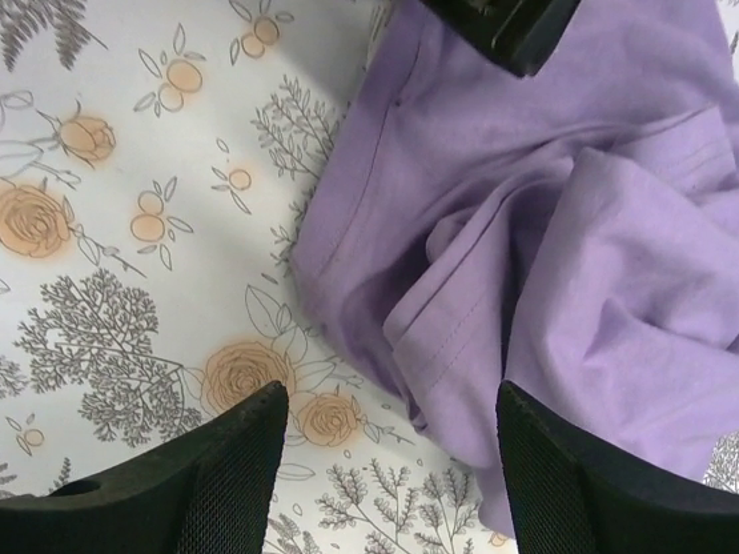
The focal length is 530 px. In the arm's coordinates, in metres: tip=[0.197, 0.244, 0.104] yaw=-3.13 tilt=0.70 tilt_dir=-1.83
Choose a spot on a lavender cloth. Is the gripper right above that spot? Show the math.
Lavender cloth: at (587, 232)
Where the gripper would land: (354, 336)
Error right in the image: about 0.061 m
Error up in the image: about 0.044 m
Image right, in the arm's axes = (cos(yaw), sin(yaw)) = (cos(-3.13), sin(-3.13)) = (-1.000, -0.012)
Image up, in the arm's axes = (-sin(yaw), cos(yaw)) = (0.012, -1.000)
Move = error right * image right + error up * image up = 0.061 * (-1.000, -0.012) + 0.044 * (0.012, -1.000) = (-0.060, -0.045) m
Target = tip + move = (0.197, 0.244) + (-0.060, -0.045) = (0.137, 0.199) m
Length of the move = sqrt((-0.060)^2 + (-0.045)^2) = 0.075 m
Lined up (within 0.02 m)? 0.075 >= 0.02, so no
